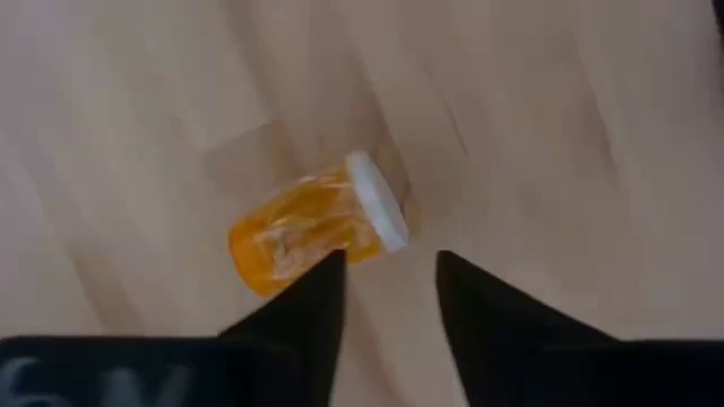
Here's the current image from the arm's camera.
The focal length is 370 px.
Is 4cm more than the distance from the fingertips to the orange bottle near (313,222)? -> nope
